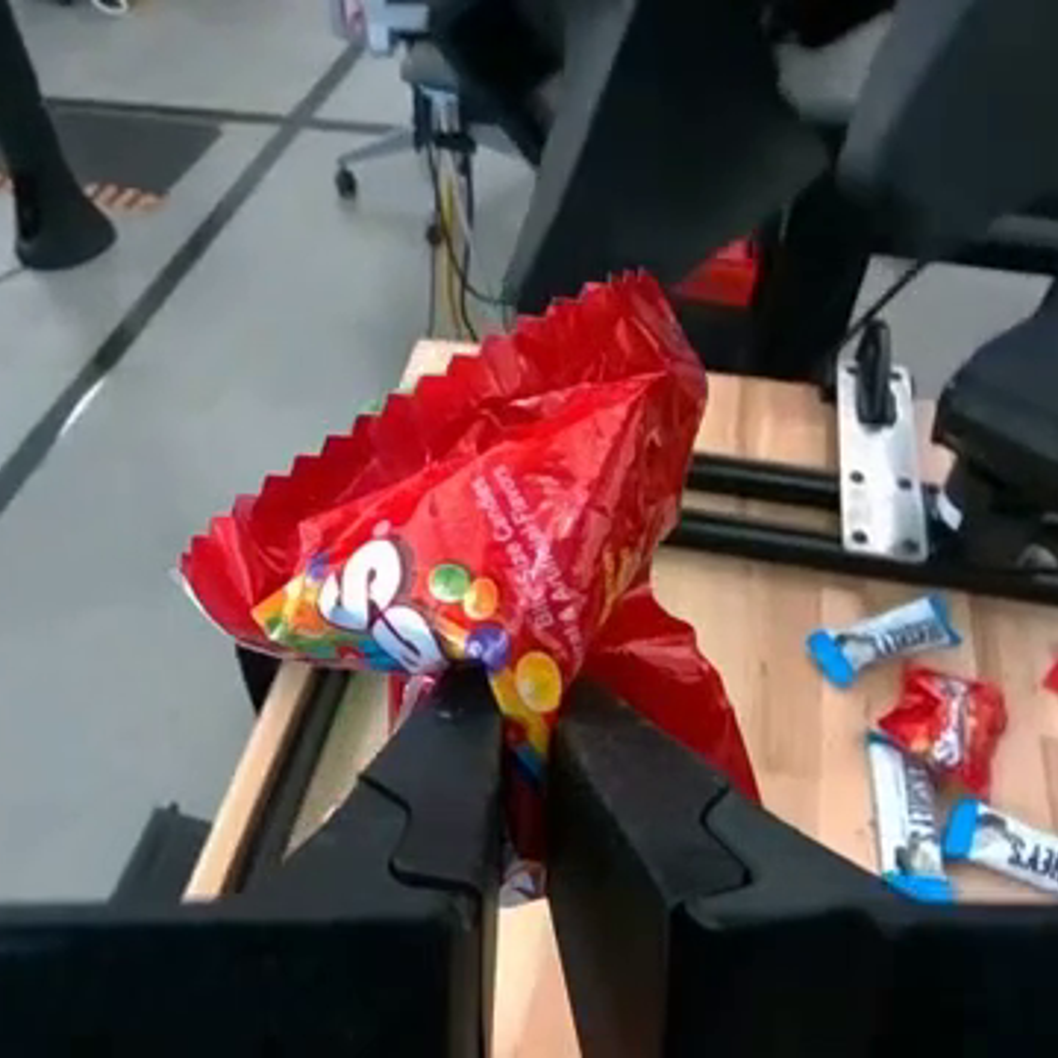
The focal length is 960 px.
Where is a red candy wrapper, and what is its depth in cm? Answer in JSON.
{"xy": [941, 724], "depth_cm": 51.3}
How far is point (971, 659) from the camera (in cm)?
56.2
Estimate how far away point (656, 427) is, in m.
0.108
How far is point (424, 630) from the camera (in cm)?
9.8
